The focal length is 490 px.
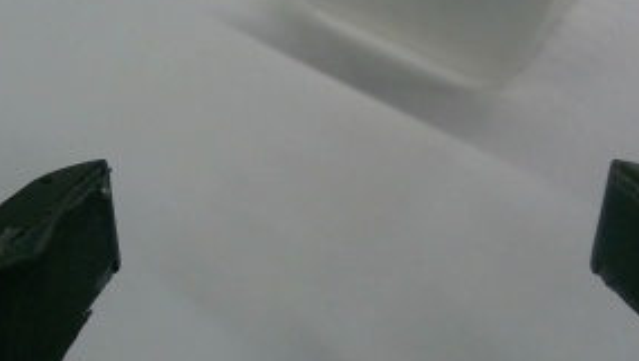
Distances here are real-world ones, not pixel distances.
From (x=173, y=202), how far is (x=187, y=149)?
0.030 metres

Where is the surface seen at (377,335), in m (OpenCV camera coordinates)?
(0.021, 0.056, 0.180)

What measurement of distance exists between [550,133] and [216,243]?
16.0 cm

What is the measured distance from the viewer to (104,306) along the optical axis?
0.188 meters

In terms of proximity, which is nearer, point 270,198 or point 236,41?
point 270,198

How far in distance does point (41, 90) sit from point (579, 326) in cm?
27.3

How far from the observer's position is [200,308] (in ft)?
0.614

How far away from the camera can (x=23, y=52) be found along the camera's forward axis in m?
0.272

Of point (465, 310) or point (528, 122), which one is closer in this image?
point (465, 310)

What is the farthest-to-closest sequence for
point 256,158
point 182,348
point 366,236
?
point 256,158 > point 366,236 > point 182,348

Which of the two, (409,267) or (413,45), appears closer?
(409,267)

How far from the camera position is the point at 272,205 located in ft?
0.693

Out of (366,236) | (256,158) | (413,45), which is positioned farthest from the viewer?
(413,45)

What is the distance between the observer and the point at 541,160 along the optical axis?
8.64 inches

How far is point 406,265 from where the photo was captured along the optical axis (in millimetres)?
194

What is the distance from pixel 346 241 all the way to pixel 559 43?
0.167 meters

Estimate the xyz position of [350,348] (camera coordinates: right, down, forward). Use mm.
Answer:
(11, 60, 178)

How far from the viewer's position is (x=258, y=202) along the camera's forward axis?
0.212m

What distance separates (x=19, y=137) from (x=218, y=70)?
105 millimetres

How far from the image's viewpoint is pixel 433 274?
7.55 inches

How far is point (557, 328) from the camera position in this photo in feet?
0.589

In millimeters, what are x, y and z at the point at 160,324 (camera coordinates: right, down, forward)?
(-60, 53, 184)

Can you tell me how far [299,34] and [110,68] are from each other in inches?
4.18
